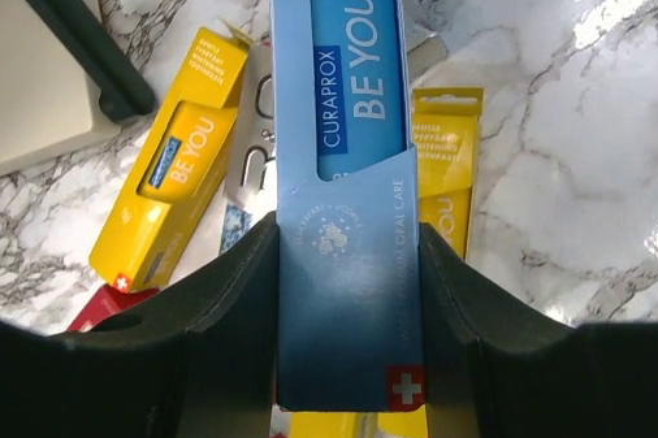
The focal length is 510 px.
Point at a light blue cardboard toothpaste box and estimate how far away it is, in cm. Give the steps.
Location: (351, 313)
Endpoints: (276, 133), (409, 129)
Span in the image = √((409 - 276)² + (133 - 129)²) = 133 px
Actual span ≈ 3.5 cm
Distance from the camera = focal length · actual span / span in the image = 510 · 3.5 / 133 = 13.4 cm
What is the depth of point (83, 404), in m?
0.048
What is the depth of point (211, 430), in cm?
7.2
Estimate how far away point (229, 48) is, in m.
0.276
